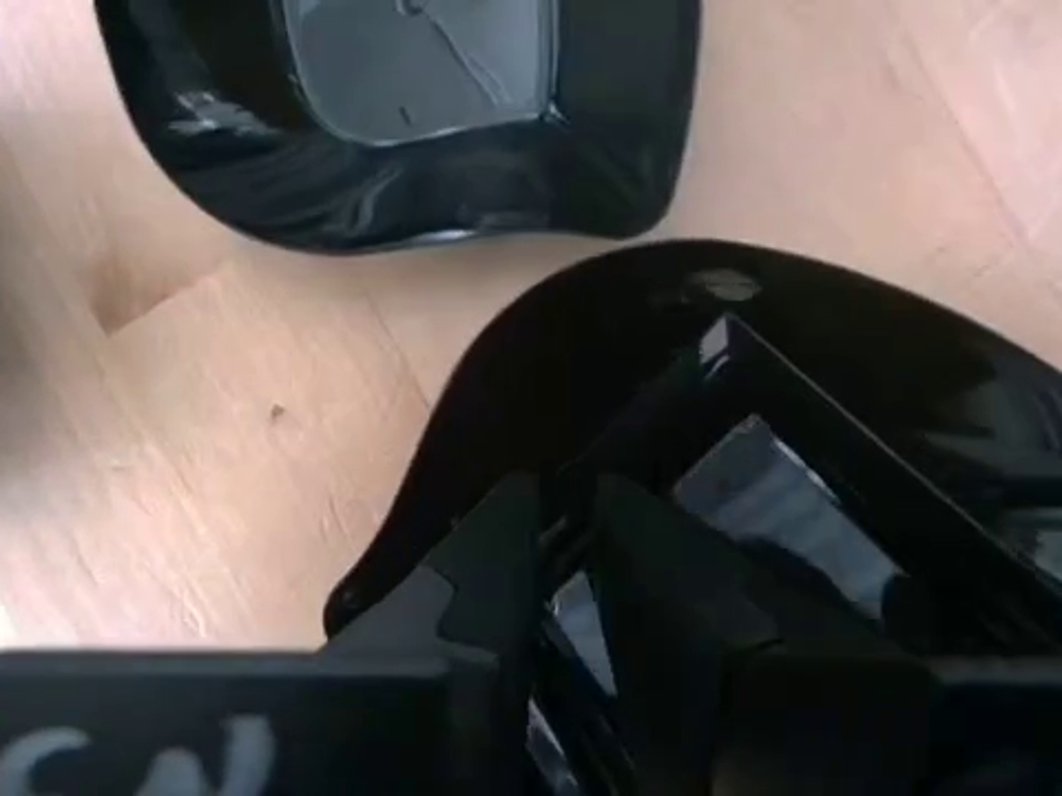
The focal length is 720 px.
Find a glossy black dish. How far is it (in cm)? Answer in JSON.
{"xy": [375, 124], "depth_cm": 11.4}
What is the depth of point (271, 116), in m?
0.109
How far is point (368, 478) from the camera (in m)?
0.126
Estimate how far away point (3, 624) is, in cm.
13.8
